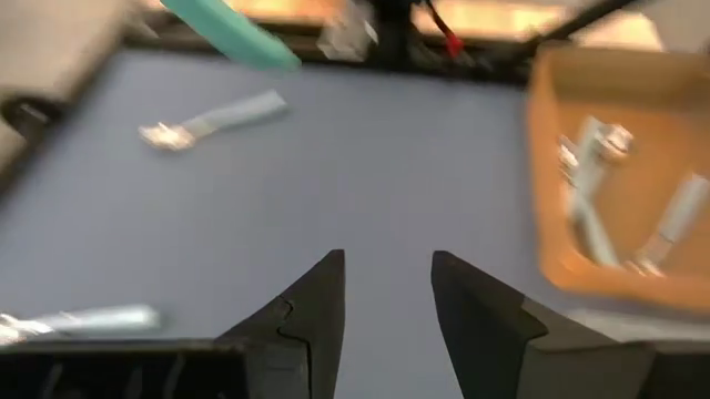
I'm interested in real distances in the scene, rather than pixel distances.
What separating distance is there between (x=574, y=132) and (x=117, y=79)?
559 mm

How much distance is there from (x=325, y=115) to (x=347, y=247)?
17.1 cm

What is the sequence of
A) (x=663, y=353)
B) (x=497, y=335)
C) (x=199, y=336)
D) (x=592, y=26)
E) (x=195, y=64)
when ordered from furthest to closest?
(x=195, y=64)
(x=592, y=26)
(x=199, y=336)
(x=497, y=335)
(x=663, y=353)

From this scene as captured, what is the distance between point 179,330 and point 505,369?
0.972ft

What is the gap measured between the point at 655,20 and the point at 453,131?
0.37m

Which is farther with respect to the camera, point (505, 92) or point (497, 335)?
point (505, 92)

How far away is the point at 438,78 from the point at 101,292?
1.398 ft

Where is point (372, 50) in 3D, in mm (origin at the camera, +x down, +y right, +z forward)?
(-191, 18, 449)

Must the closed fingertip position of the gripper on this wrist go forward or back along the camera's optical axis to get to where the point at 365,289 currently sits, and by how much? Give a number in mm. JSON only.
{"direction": "forward", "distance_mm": 199}

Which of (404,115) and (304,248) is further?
(404,115)

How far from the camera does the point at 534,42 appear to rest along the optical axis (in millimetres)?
400

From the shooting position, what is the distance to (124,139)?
0.41 meters

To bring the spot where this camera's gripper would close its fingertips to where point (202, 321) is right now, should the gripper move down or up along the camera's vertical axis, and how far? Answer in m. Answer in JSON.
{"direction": "down", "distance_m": 0.080}

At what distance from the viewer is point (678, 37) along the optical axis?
46.1 cm

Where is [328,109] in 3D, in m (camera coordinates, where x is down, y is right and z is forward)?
(-0.111, -0.034, 0.425)

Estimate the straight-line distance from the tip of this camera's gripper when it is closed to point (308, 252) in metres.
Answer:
0.23

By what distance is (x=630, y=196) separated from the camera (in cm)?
34.7

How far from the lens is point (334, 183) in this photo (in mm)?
369

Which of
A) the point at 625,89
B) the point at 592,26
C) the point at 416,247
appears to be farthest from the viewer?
the point at 625,89

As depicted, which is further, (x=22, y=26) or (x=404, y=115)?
(x=22, y=26)

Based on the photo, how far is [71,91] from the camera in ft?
1.40

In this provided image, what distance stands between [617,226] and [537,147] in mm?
104

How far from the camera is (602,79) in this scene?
40.5 centimetres

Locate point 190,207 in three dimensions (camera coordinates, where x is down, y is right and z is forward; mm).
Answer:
(5, -167, 356)

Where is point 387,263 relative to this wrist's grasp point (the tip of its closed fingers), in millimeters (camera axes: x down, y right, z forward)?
(35, 16, 212)

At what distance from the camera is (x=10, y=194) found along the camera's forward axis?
36.8cm

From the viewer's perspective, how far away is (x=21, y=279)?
1.045 feet
